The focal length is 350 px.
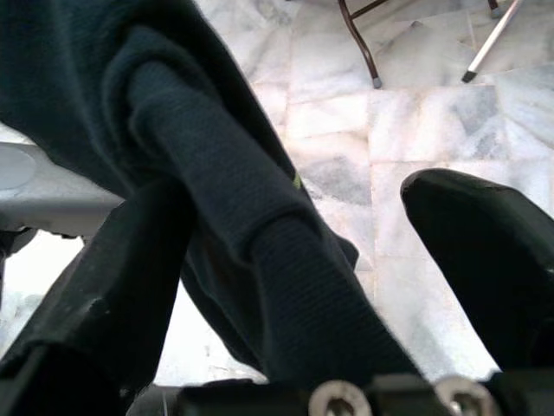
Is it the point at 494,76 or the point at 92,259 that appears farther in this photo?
the point at 494,76

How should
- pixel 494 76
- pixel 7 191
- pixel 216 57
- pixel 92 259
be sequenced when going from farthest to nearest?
pixel 494 76 → pixel 7 191 → pixel 216 57 → pixel 92 259

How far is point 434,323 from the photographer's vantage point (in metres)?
0.739

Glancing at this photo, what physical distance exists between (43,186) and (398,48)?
43.27 inches

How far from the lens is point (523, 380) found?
0.054m

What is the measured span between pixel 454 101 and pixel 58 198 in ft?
3.235

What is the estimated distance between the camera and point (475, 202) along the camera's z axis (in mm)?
73

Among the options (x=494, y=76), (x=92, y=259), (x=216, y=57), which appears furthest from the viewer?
(x=494, y=76)

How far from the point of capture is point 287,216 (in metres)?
0.062

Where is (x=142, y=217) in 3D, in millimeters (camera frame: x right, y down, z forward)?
(-26, 2, 67)

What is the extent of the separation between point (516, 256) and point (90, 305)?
74 millimetres

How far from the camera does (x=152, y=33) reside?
0.071 metres

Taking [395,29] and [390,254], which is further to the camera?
[395,29]

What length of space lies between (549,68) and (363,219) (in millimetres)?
650

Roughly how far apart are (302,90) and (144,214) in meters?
1.118

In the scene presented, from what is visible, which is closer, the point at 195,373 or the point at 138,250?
the point at 138,250

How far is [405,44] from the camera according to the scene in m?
1.085

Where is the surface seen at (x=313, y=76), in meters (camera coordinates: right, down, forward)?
(0.119, -0.417, 1.129)

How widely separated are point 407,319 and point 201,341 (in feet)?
1.544

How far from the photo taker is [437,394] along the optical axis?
52 mm

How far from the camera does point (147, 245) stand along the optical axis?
0.212ft

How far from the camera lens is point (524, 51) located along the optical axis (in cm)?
96.6

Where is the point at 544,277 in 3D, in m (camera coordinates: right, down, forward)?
(0.044, 0.012, 0.057)
